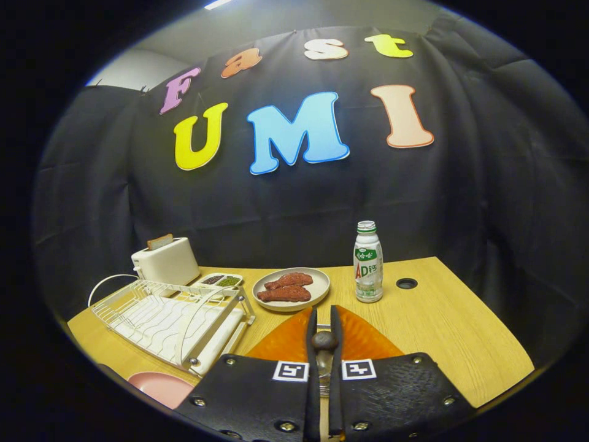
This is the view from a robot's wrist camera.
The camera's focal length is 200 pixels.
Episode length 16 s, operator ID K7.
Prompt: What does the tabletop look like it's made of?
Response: The tabletop looks like it's made of light wood.

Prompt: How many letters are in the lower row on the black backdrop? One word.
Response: Three

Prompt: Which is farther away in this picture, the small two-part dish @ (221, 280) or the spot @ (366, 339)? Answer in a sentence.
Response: As for the small two-part dish @ (221, 280) and the spot @ (366, 339), the farther away is the small two-part dish.

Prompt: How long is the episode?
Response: The episode is 16 s long.

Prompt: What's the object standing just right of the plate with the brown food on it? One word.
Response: Bottle

